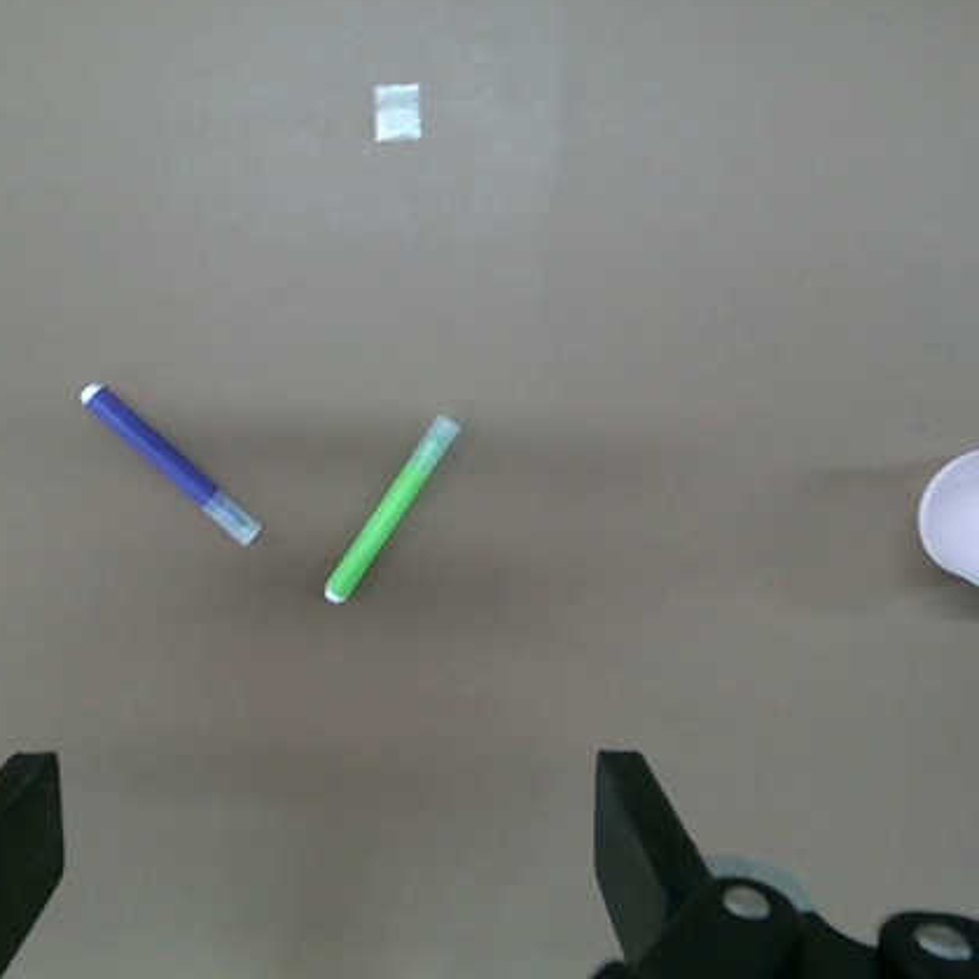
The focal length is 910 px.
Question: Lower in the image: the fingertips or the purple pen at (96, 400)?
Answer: the fingertips

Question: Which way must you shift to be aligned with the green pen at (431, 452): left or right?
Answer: right

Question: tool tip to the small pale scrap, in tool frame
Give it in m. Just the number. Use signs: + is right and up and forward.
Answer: 0.015, 0.214, 0.360

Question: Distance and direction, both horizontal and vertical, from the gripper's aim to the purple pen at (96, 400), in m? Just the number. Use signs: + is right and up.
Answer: -0.162, 0.046

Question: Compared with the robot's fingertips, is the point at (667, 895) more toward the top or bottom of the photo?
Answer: bottom

